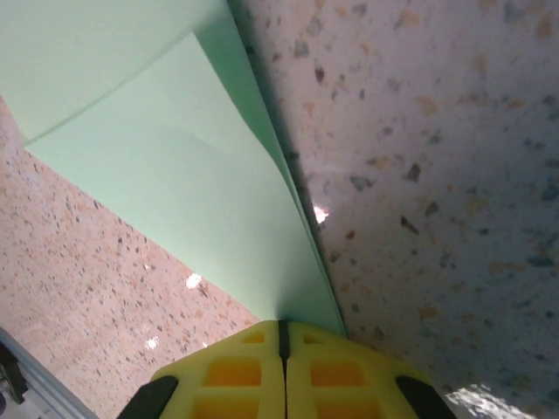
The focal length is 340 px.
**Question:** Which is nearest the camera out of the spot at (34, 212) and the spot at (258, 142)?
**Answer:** spot at (258, 142)

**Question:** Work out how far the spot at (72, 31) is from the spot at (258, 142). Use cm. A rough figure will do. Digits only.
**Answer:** 6

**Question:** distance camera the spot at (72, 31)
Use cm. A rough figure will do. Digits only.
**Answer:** 9

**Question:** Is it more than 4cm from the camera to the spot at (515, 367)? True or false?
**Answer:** True.

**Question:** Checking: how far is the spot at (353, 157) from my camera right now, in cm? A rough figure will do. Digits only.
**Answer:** 6

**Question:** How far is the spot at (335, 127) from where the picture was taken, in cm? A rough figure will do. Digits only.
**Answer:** 6

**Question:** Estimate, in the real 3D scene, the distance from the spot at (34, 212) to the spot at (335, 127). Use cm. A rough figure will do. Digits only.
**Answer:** 15

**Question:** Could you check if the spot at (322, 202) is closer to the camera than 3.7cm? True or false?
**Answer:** False.

